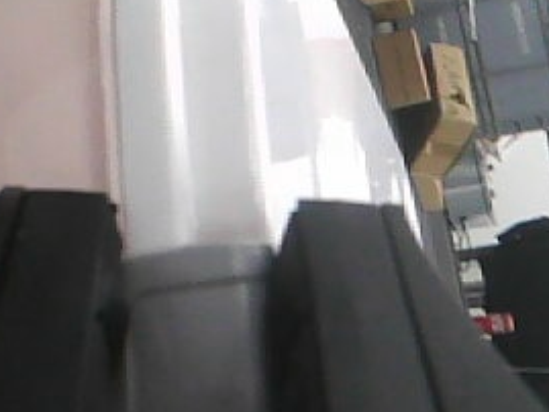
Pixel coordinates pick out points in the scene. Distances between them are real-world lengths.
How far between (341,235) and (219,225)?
0.02m

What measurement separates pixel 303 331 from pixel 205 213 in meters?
0.03

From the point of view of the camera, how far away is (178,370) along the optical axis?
112mm

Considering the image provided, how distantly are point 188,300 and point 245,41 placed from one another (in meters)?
0.04

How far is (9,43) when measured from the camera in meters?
0.16

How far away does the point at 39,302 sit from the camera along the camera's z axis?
96mm

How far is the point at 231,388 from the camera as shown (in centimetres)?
11.2

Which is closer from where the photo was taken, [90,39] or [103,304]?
[103,304]

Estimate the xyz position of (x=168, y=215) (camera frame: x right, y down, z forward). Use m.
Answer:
(-0.013, 0.001, 0.126)

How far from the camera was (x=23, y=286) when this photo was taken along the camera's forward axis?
0.323 feet

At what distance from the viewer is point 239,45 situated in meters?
0.14

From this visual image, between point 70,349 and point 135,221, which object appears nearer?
point 70,349

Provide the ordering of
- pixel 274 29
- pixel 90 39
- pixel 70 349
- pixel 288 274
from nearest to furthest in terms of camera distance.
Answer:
pixel 70 349 < pixel 288 274 < pixel 90 39 < pixel 274 29

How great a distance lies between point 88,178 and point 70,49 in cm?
2.3

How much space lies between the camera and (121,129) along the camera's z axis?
0.13 m

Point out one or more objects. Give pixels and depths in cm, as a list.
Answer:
- grey handle [196,327]: 11.5 cm

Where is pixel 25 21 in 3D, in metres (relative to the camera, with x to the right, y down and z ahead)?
(-0.041, -0.030, 0.163)

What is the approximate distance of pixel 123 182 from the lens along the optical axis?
130 millimetres
